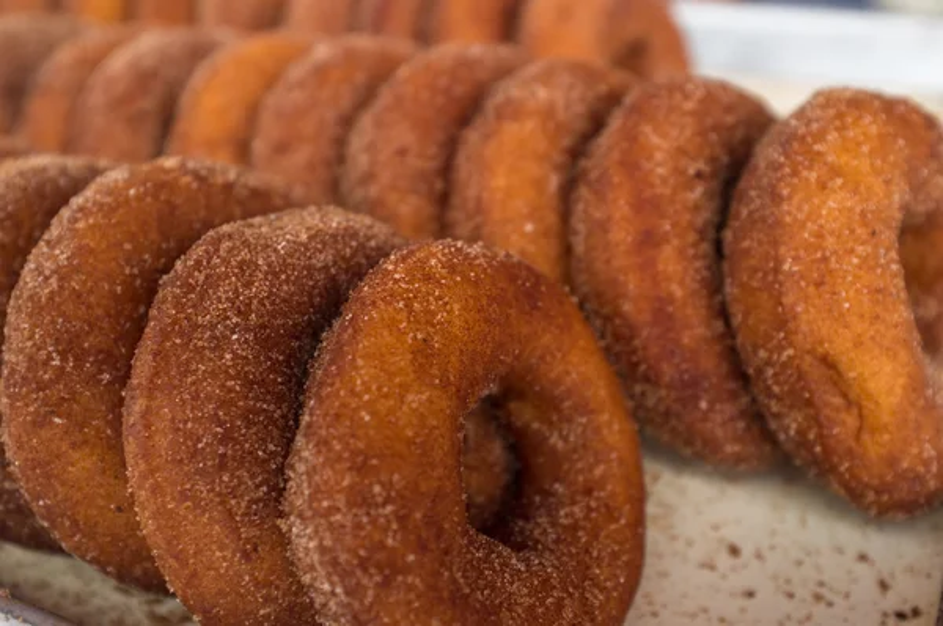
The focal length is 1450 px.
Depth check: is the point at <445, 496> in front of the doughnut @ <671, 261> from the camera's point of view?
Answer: yep
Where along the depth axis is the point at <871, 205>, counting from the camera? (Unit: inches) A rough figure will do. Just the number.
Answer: 12
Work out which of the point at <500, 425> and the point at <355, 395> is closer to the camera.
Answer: point at <355, 395>
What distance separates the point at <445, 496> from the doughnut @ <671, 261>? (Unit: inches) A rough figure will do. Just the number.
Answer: 3
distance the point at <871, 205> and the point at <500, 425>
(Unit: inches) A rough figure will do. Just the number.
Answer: 3
